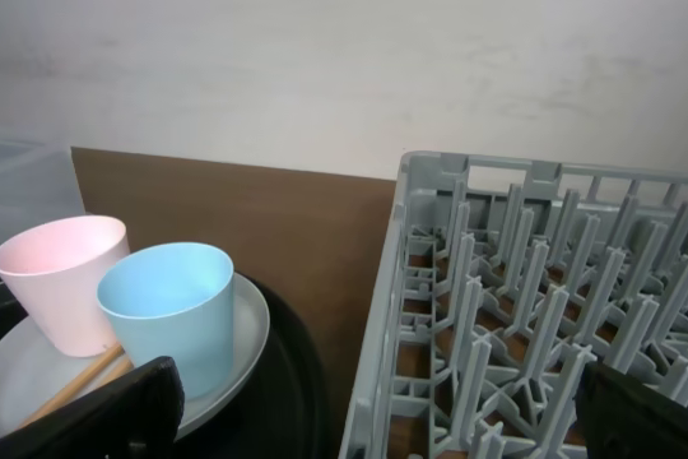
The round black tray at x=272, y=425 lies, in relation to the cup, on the right side of it in the image.
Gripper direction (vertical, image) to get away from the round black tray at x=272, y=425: up.
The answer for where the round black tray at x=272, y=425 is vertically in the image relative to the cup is down.
